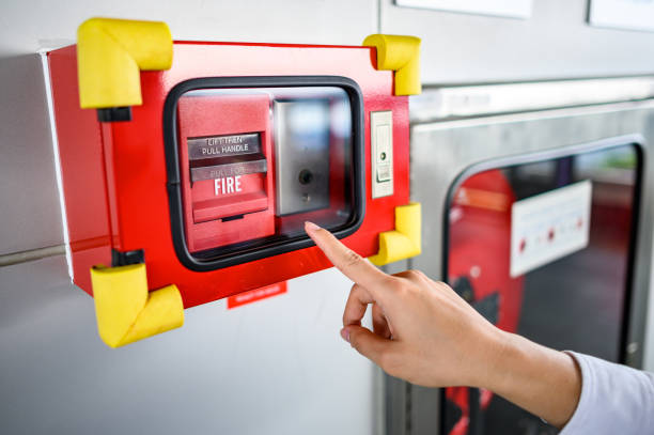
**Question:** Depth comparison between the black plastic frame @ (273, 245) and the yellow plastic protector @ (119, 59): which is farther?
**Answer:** black plastic frame

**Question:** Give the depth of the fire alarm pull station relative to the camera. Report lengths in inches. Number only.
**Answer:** 22.9

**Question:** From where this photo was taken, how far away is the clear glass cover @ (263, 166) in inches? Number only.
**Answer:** 23.7

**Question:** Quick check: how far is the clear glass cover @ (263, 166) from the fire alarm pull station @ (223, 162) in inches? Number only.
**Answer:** 1.4

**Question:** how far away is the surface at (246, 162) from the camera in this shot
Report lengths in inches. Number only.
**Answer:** 23.3

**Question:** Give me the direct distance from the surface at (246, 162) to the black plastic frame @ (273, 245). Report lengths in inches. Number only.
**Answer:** 2.8

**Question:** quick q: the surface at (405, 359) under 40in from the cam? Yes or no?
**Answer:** yes

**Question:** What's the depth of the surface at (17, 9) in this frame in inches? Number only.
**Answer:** 22.2

